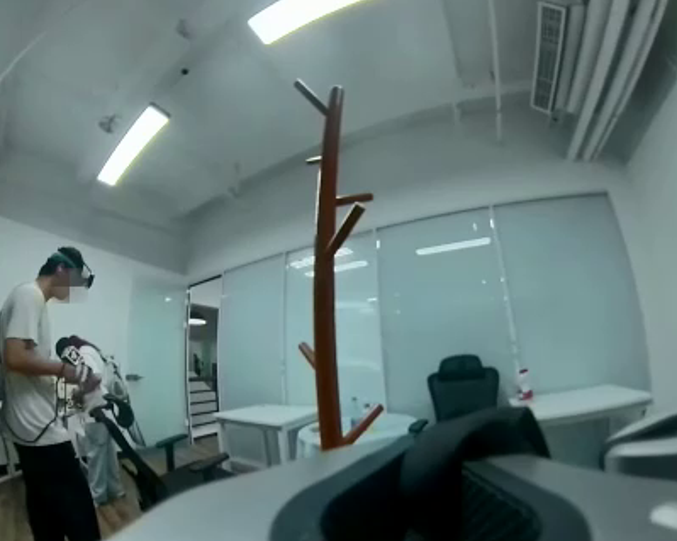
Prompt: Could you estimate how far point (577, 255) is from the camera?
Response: 60.5 inches

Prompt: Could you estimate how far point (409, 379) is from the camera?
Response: 76.2 inches

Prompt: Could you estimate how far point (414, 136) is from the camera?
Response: 105.7 inches

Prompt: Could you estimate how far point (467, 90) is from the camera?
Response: 78.7 inches

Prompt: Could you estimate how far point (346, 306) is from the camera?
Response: 95.5 inches

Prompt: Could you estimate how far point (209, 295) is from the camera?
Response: 152.0 inches

